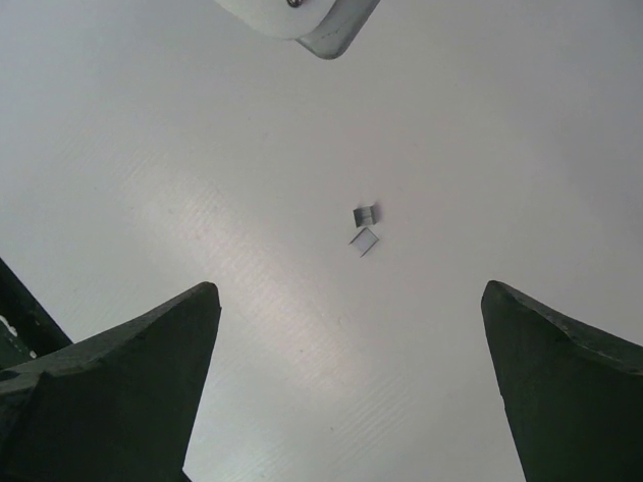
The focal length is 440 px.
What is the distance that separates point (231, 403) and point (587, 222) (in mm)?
296

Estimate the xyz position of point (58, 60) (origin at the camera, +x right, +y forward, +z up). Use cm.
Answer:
(-21.0, 36.7, 14.5)

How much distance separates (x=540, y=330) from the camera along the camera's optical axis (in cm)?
10.0

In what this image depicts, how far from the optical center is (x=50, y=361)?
8.7 centimetres

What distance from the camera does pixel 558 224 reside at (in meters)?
0.27

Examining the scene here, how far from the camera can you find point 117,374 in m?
0.09

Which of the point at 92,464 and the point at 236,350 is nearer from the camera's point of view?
the point at 92,464

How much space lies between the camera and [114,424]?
87 mm

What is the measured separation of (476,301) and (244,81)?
0.743ft

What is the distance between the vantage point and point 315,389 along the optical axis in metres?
0.34

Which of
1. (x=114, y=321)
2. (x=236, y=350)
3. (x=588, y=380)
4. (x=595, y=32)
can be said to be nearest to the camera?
(x=588, y=380)

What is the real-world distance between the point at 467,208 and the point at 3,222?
1.302 feet

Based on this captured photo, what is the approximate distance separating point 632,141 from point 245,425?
0.34 m

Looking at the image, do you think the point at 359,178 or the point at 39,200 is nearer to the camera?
the point at 359,178

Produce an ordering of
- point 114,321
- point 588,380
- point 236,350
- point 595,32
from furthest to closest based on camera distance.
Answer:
point 114,321
point 236,350
point 595,32
point 588,380

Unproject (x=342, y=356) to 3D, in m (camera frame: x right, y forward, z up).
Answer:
(0.017, 0.326, -0.086)

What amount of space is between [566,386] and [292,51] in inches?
11.08

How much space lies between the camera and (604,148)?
0.835ft

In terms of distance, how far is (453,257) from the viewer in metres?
0.29

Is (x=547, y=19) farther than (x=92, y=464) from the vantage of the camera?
Yes

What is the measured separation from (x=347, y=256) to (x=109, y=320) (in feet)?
0.72

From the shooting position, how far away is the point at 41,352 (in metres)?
0.41

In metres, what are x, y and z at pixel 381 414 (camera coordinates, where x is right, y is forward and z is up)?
(0.045, 0.323, -0.129)
